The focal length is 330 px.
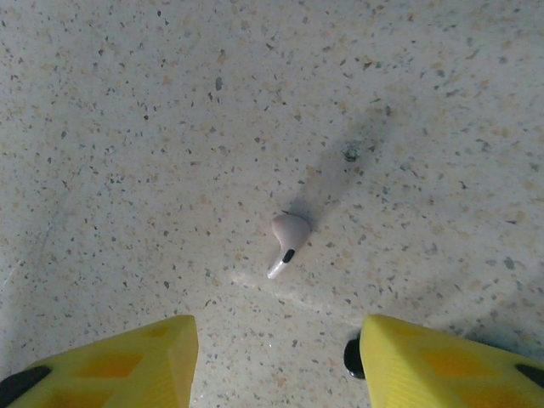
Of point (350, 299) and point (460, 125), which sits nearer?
point (460, 125)

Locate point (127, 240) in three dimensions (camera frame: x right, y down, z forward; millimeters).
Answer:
(-79, 18, 178)

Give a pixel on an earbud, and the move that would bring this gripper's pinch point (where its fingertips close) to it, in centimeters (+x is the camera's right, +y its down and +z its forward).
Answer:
[288, 239], offset (0.5, -2.1, 5.4)

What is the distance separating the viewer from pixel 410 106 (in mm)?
123

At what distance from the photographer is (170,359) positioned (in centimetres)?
7.2

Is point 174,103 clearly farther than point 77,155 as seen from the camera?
No

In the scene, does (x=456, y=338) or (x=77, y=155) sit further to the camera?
(x=77, y=155)

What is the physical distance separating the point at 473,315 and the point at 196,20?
16.7 cm

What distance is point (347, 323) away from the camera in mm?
149

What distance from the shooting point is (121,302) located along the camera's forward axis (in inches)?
7.46

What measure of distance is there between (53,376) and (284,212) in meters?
0.10

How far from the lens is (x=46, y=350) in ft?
0.72

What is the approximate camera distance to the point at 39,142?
0.601 feet

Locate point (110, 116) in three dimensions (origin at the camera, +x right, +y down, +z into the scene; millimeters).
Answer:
(-81, -46, 165)

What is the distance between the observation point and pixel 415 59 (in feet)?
0.39

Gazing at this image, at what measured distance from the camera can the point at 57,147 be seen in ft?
0.59

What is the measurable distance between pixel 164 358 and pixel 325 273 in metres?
0.09

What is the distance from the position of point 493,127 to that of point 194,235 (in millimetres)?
133
